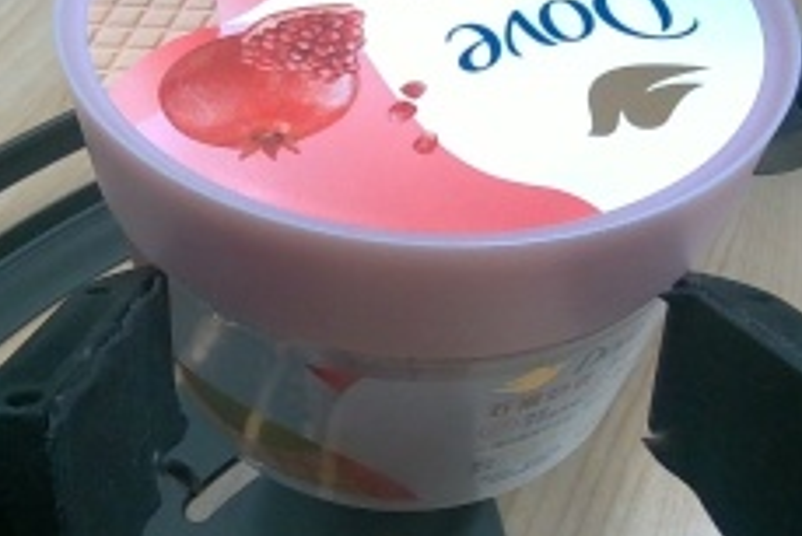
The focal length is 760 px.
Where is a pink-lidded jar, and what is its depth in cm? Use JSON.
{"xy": [432, 78], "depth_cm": 8.1}
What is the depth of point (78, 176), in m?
0.26
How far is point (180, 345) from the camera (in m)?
0.10
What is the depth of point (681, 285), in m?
0.09
